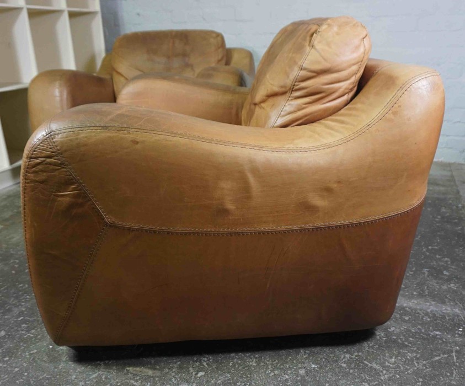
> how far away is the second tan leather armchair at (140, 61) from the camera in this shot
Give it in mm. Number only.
2534
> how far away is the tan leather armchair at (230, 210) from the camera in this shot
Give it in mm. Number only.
1137
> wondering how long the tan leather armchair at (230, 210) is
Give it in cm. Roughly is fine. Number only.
88
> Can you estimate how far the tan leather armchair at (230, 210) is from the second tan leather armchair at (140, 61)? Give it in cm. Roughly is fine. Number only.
160
